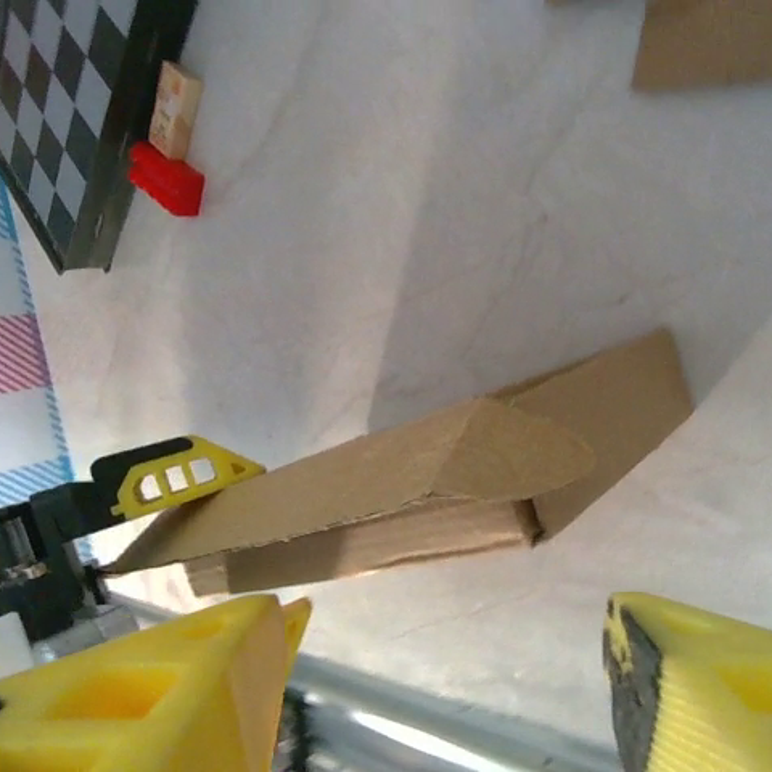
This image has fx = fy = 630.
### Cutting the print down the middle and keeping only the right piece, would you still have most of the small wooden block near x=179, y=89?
no

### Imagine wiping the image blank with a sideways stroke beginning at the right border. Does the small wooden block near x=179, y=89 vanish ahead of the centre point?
no

